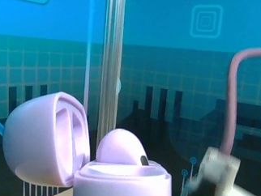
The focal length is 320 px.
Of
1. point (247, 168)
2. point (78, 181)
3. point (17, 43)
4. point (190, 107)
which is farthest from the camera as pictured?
point (190, 107)

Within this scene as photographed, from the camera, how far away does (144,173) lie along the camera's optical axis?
2.64 inches

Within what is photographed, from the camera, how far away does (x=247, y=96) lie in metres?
0.720

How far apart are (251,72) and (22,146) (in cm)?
70.6

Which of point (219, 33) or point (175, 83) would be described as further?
point (175, 83)

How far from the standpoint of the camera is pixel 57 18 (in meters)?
0.739

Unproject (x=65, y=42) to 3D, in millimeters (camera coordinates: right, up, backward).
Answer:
(-158, 135, -773)

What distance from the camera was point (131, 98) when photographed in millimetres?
889

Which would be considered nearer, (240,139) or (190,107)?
(240,139)

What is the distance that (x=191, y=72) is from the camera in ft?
2.587

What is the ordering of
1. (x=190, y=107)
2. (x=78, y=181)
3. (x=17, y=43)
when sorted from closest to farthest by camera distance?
(x=78, y=181) < (x=17, y=43) < (x=190, y=107)

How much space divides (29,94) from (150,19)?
0.369 meters

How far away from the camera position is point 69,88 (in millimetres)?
806

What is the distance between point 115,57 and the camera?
2.914 ft

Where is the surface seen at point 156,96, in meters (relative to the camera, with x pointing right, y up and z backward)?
(0.067, 0.002, -0.846)

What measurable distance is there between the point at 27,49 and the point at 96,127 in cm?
33.0

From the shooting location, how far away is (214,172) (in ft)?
0.708

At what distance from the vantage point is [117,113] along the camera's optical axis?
3.017ft

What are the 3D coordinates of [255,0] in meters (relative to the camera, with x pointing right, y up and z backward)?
(0.267, 0.208, -0.696)

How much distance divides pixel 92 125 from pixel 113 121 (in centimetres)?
6.6

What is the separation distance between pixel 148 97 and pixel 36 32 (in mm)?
337

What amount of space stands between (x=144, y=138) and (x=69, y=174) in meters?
0.810

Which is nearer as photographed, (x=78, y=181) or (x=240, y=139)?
(x=78, y=181)
